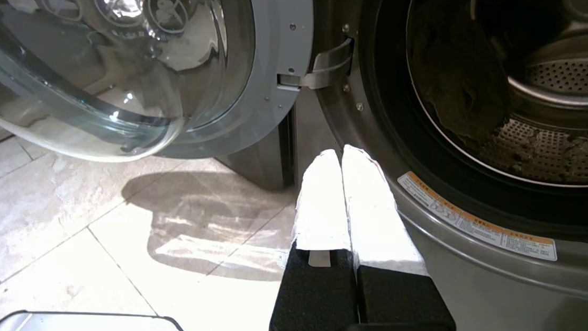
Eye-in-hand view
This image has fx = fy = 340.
Range to point (431, 210) (mm)?
=> About 536 mm.
Range to point (233, 288) (mm)?
=> About 794 mm.
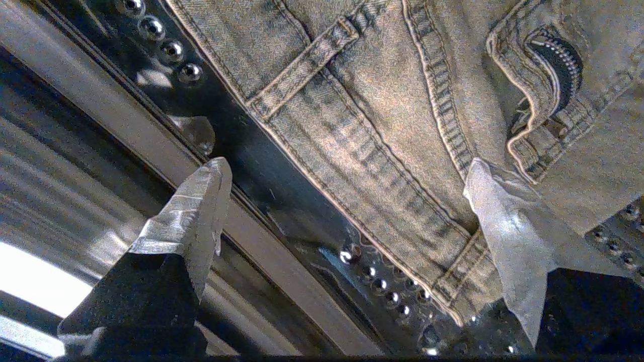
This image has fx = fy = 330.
Range to point (155, 155) (mm)?
=> About 188 mm.
Range to point (19, 270) (mm)?
=> About 184 mm.
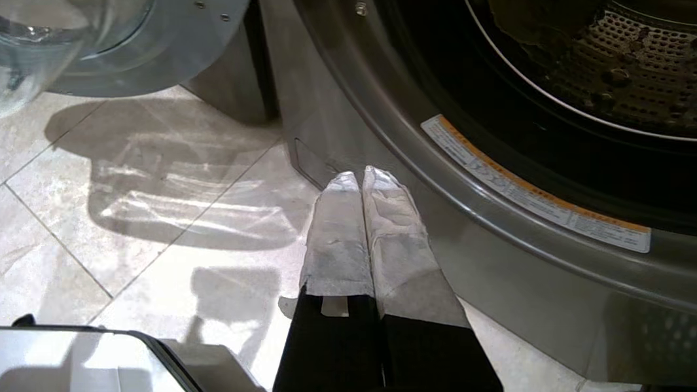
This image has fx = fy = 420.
Range to the long orange-edged sticker near (533, 199) (mm)?
=> About 438 mm.
Range to point (122, 297) (mm)?
=> About 704 mm.
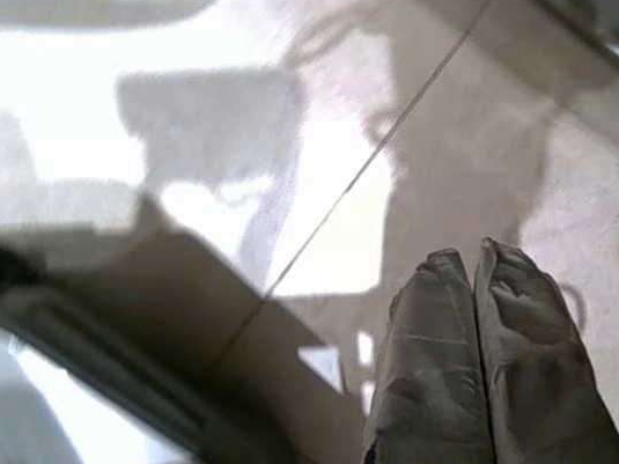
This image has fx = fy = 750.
Range to the floor tiles near (153, 111) (mm)?
=> About 647 mm.
Range to point (247, 240) (mm)?
=> About 658 mm.
